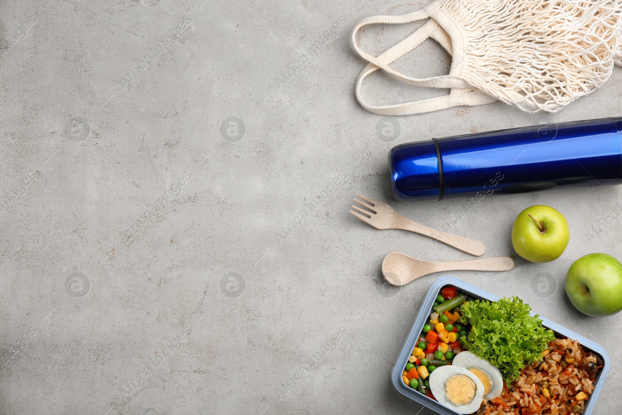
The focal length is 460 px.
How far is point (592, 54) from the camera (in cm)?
54.9
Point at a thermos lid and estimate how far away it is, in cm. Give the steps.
Pixel: (415, 170)
Endpoints: (414, 142), (416, 198)
Size in the image = √((416 - 414)² + (198 - 142)²) = 56 px
Actual size ≈ 6.2 cm
Depth = focal length × actual size / size in the image = 460 × 6.2 / 56 = 50.9 cm
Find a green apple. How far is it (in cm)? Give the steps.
Pixel: (540, 234)
Endpoints: (512, 237), (570, 231)
Size in the image = √((570 - 512)² + (237 - 231)²) = 58 px
Actual size ≈ 6.7 cm
Depth = focal length × actual size / size in the image = 460 × 6.7 / 58 = 53.1 cm
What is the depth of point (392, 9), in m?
0.586
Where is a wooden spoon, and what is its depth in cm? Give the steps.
Pixel: (420, 268)
Endpoints: (382, 269), (513, 263)
Size in the image = √((513 - 382)² + (269 - 263)²) = 131 px
Actual size ≈ 15.9 cm
Depth = focal length × actual size / size in the image = 460 × 15.9 / 131 = 55.8 cm
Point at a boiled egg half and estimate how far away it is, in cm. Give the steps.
Pixel: (481, 373)
Endpoints: (460, 352), (500, 391)
Size in the image = √((500 - 460)² + (391 - 352)²) = 56 px
Actual size ≈ 6.2 cm
Depth = focal length × actual size / size in the image = 460 × 6.2 / 56 = 50.9 cm
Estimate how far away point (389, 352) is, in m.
0.558
